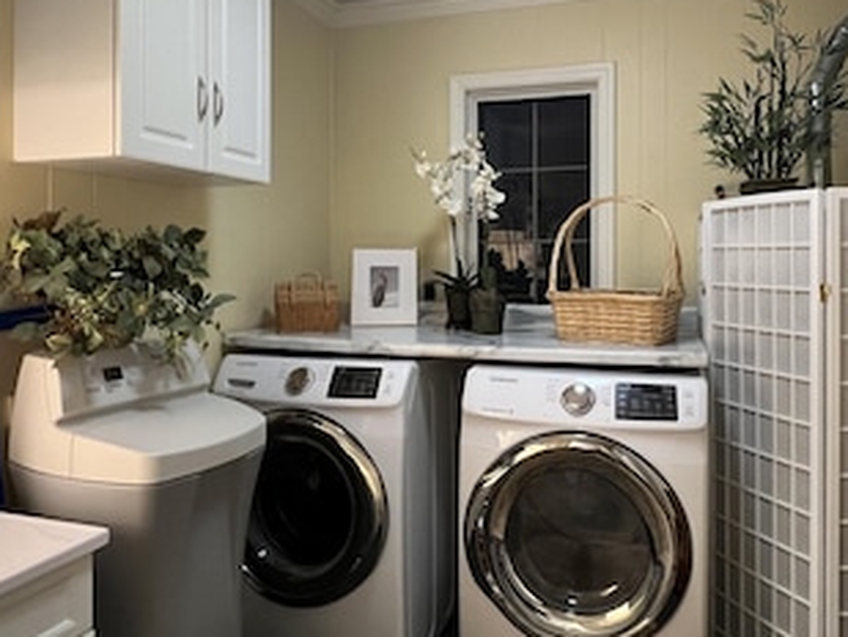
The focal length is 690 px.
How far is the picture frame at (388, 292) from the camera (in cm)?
266.6
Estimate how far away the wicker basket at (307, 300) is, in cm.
259.8
